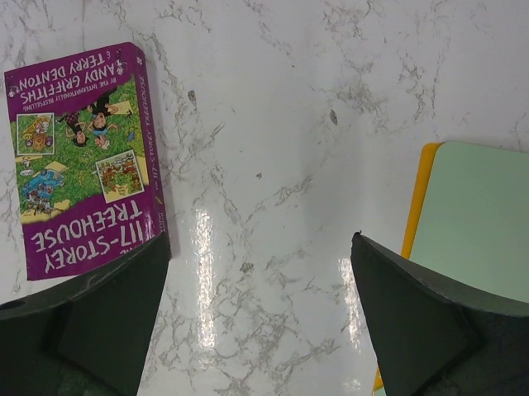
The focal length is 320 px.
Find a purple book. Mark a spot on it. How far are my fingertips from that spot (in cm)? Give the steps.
Where the fingertips would meet: at (258, 243), depth ≈ 14.9 cm
Purple book: at (88, 183), depth ≈ 28.7 cm
Forward = object depth − fingertip depth = 28.7 − 14.9 = 13.8 cm
Right of the fingertips ≈ -15.4 cm
Down from the fingertips ≈ -3.4 cm
Distance = √(forward² + right² + down²) = √(13.8² + (-15.4)² + (-3.4)²) = 21.0 cm
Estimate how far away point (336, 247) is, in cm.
27.6
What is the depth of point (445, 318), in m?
0.073
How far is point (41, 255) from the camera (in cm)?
29.2
